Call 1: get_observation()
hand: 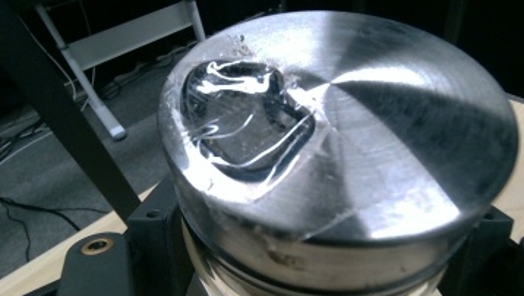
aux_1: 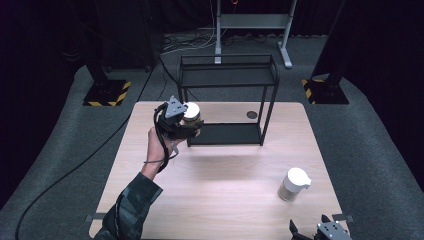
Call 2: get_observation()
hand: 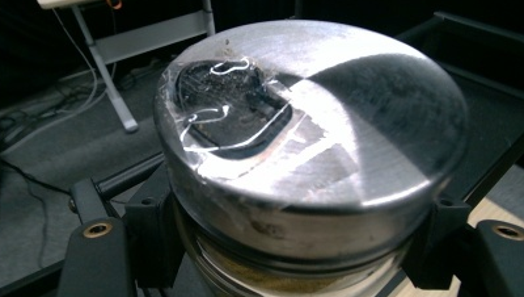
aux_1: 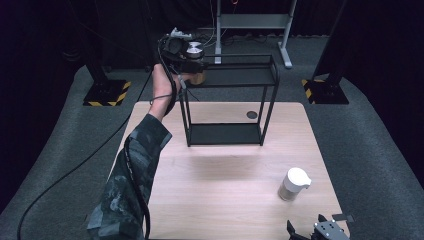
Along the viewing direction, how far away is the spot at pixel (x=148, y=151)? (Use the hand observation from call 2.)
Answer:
1461 millimeters
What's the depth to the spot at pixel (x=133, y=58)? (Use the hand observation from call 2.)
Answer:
1905 millimeters
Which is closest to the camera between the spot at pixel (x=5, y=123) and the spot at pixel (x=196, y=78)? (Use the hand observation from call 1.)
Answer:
the spot at pixel (x=196, y=78)
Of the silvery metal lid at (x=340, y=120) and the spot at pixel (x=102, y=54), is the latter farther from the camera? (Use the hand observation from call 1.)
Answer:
yep
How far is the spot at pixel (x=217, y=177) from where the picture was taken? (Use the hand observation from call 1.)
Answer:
53 millimeters
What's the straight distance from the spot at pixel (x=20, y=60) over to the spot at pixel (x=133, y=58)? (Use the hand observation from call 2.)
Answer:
606 millimeters
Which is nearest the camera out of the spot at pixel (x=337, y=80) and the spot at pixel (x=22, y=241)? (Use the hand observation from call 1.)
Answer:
the spot at pixel (x=337, y=80)
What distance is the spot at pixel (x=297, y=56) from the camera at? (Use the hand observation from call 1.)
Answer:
70 millimeters
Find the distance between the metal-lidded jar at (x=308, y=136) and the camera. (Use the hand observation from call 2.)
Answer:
57 millimeters
